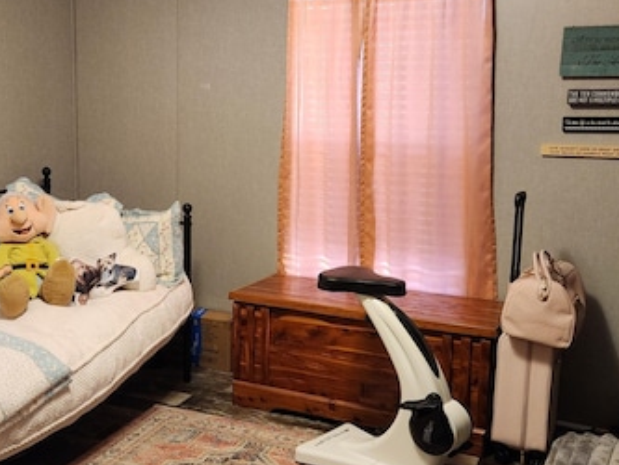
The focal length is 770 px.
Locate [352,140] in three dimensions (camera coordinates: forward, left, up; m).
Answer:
(3.73, -0.20, 0.45)

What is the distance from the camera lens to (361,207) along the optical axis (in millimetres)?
3754

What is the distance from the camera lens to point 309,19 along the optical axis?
375cm

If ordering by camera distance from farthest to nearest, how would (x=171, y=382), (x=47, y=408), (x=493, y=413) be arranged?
(x=171, y=382)
(x=493, y=413)
(x=47, y=408)

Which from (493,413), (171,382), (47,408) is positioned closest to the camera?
(47,408)

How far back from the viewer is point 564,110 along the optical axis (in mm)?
3398

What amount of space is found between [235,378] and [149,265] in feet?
2.21

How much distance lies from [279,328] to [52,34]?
214 cm

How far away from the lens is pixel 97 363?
2855 millimetres

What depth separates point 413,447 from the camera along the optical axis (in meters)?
2.84

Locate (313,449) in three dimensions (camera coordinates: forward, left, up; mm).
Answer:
(3044, -12, -856)

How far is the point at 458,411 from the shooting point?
2867 mm

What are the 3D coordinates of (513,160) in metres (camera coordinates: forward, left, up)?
(3.49, -0.90, 0.32)

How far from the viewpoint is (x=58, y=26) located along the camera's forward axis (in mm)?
4220

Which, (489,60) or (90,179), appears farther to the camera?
(90,179)

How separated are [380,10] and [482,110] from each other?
26.3 inches

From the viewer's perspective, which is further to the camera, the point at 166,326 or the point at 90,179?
the point at 90,179

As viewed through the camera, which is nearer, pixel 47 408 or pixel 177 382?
pixel 47 408

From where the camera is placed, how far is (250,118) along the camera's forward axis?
13.1 feet

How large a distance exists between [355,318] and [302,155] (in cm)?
96

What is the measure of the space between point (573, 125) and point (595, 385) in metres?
1.14

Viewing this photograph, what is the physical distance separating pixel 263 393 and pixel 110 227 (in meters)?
1.07

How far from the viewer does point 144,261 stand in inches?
140
